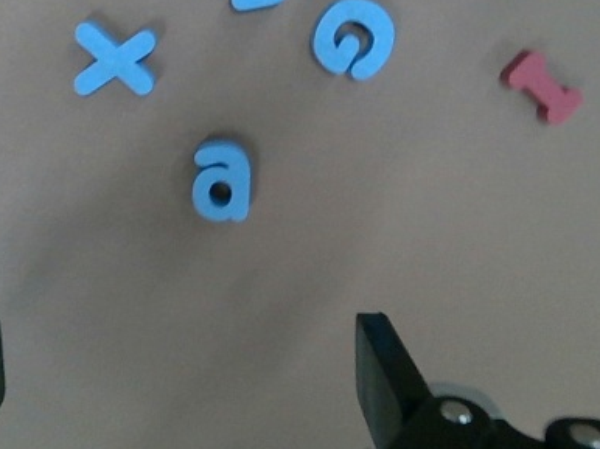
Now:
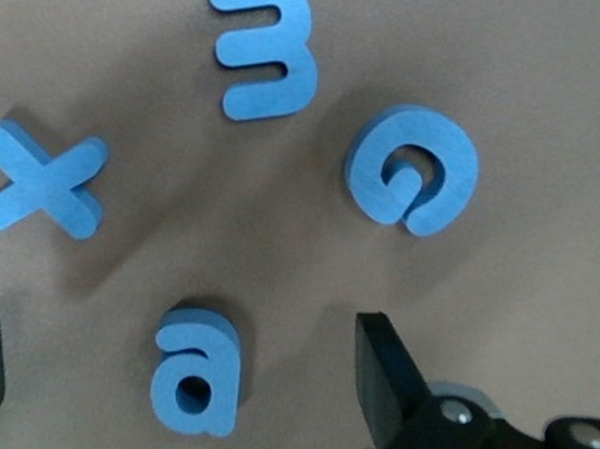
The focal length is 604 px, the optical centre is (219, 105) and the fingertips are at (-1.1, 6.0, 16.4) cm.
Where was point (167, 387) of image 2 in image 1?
[203, 190]
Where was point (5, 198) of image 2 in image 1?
[92, 70]
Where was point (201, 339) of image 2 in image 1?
[224, 156]
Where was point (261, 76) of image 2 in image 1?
out of view
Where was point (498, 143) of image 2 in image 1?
[407, 18]
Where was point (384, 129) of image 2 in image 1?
[334, 12]
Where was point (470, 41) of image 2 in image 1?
out of view
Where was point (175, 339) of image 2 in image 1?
[207, 158]
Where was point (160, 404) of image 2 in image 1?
[199, 202]
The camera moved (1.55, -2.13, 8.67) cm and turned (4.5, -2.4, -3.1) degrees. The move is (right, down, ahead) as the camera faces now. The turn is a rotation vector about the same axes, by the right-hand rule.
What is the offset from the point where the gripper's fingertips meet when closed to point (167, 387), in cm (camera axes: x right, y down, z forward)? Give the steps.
Match in image 1: (203, 190)
Lens distortion: small
With the camera's turn undone = (203, 190) rotated by (-4.5, 2.4, 3.1) degrees = (222, 239)
Shift in y = 239 - 387 = -148 px
Pixels from centre = 239 - 105 = 134 px
Depth = (focal length * move down - pixels from centre * move ahead) / shift = (604 * (-2.13) - 134 * 8.67) / (-148) = (-1286.52 - 1161.78) / (-148) = -2448.3 / (-148) = 16.5 cm
Right of the camera = (x - centre x) * depth / focal length = (167 - 219) * 16.5 / 604 = -1.4 cm
Down from the camera = (y - centre y) * depth / focal length = (387 - 105) * 16.5 / 604 = 7.7 cm
From the fingertips = (right, down, depth) - fingertips = (-1.4, 7.7, 16.5) - (-1.1, 6.0, 16.4) = (-0.3, 1.7, 0.1) cm
If I closed now, would that point be between the fingertips? no
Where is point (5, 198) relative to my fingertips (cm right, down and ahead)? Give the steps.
Match in image 1: (92, 70)
Lens distortion: small
With the camera's turn undone = (92, 70) rotated by (-4.5, 2.4, 3.1) degrees = (119, 111)
Shift in x = 119 - 5 = 114 px
Pixels from centre = 119 - 219 = -100 px
Depth = (focal length * move right - pixels from centre * move ahead) / shift = (604 * 1.55 - (-100) * 8.67) / 114 = (936.2 - (-867)) / 114 = 1803.2 / 114 = 15.8 cm
Right of the camera = (x - centre x) * depth / focal length = (5 - 219) * 15.8 / 604 = -5.6 cm
Down from the camera = (y - centre y) * depth / focal length = (198 - 105) * 15.8 / 604 = 2.4 cm
From the fingertips = (right, down, depth) - fingertips = (-5.6, 2.4, 15.8) - (-1.1, 6.0, 16.4) = (-4.5, -3.6, -0.6) cm
If I closed now, would that point be between the fingertips? no
